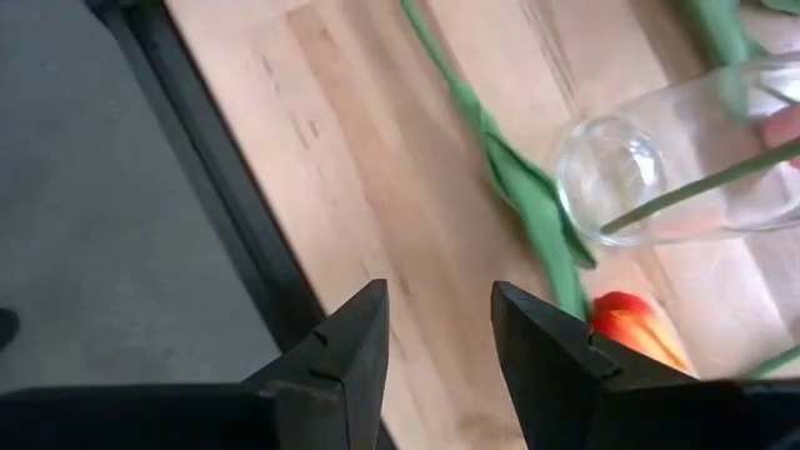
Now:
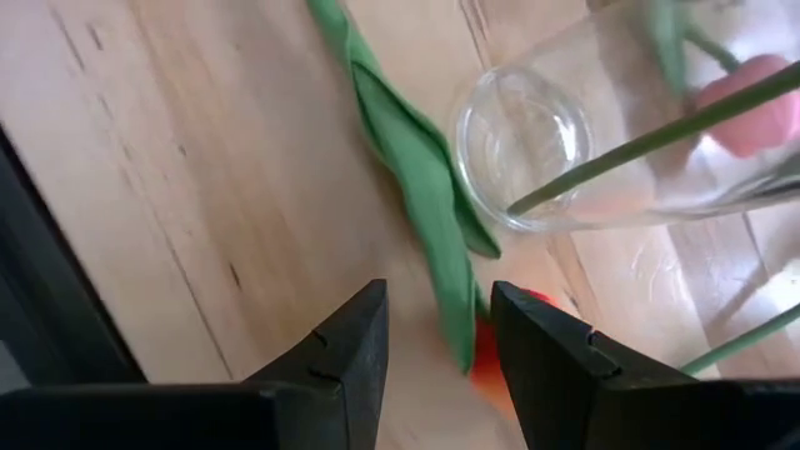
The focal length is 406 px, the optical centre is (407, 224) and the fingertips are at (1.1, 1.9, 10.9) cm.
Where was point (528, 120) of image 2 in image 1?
[615, 160]
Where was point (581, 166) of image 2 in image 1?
[663, 196]
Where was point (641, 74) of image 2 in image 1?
[708, 117]
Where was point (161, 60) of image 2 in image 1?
[352, 139]
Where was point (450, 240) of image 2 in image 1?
[561, 257]
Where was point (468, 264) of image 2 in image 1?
[575, 274]
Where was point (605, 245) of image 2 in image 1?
[686, 256]
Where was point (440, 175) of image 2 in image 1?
[550, 209]
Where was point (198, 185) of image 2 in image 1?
[379, 225]
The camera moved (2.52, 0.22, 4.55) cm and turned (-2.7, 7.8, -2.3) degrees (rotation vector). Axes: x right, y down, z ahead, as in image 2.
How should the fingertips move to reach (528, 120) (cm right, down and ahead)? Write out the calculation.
In image 1: (615, 160)
Lens distortion: small
Without the rotation = (615, 160) rotated by (2.7, -7.8, 2.3) degrees = (553, 151)
Disparity in y = 151 − 120 = 31 px
Pixels from centre = 151 − 224 = -73 px
Depth = (focal length × move down − pixels from centre × move ahead) ÷ disparity = (406 × 0.22 − (-73) × 4.55) ÷ 31 = (89.32 − (-332.15)) ÷ 31 = 421.47 ÷ 31 = 13.6 cm
Right of the camera = (x − centre x) × depth ÷ focal length = (528 − 407) × 13.6 ÷ 406 = 4.1 cm
Down from the camera = (y − centre y) × depth ÷ focal length = (120 − 224) × 13.6 ÷ 406 = -3.5 cm
Offset = (right, down, depth) − fingertips = (4.1, -3.5, 13.6) − (1.1, 1.9, 10.9) = (3.0, -5.4, 2.7) cm
Between the fingers? no
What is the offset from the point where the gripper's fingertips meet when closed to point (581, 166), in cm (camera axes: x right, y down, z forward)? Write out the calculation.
In image 1: (663, 196)
Lens distortion: small
Without the rotation = (663, 196) rotated by (2.7, -7.8, 2.3) degrees = (593, 188)
Disparity in y = 188 − 166 = 22 px
Pixels from centre = 188 − 224 = -36 px
Depth = (focal length × move down − pixels from centre × move ahead) ÷ disparity = (406 × 0.22 − (-36) × 4.55) ÷ 22 = (89.32 − (-163.8)) ÷ 22 = 253.12 ÷ 22 = 11.5 cm
Right of the camera = (x − centre x) × depth ÷ focal length = (581 − 407) × 11.5 ÷ 406 = 4.9 cm
Down from the camera = (y − centre y) × depth ÷ focal length = (166 − 224) × 11.5 ÷ 406 = -1.6 cm
Offset = (right, down, depth) − fingertips = (4.9, -1.6, 11.5) − (1.1, 1.9, 10.9) = (3.8, -3.5, 0.6) cm
Between the fingers? no
